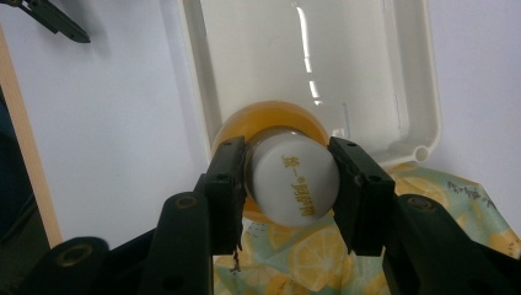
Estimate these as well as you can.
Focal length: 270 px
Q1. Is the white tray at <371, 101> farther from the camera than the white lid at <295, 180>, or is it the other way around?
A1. The white tray

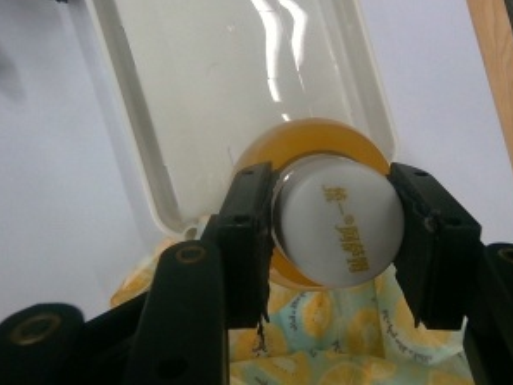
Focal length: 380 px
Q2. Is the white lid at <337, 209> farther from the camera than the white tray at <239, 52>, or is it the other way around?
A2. The white tray

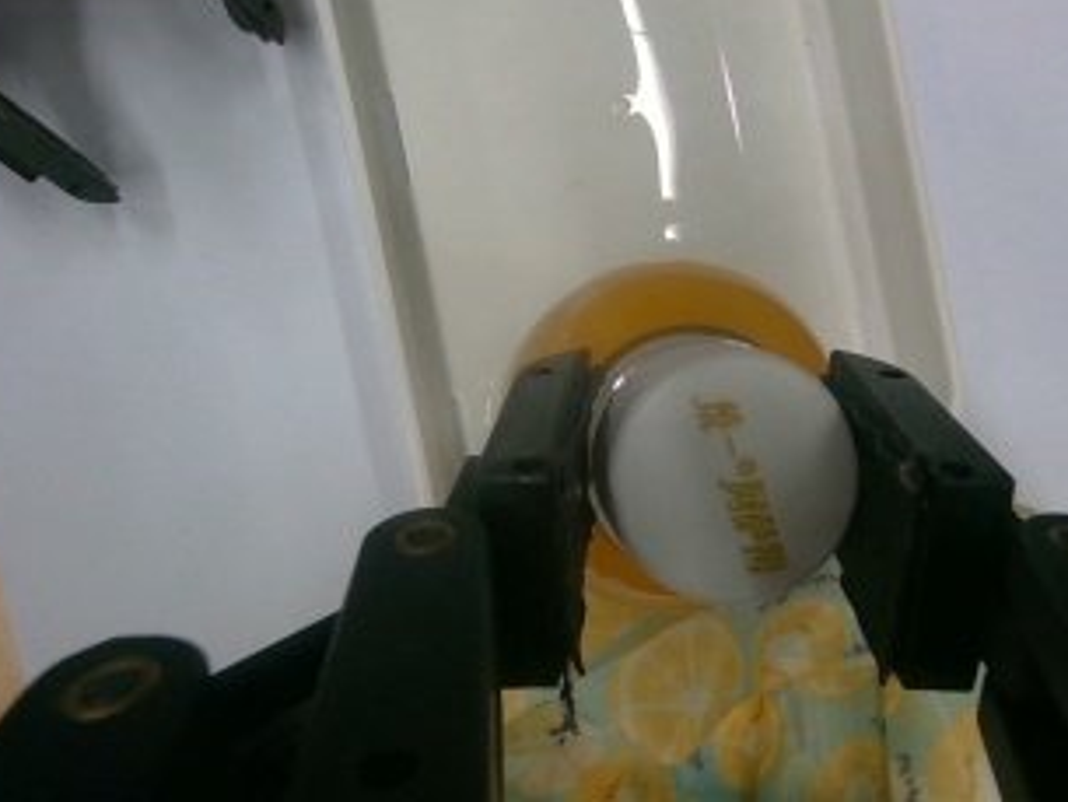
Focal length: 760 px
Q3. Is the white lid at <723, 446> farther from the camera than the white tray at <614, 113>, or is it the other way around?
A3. The white tray

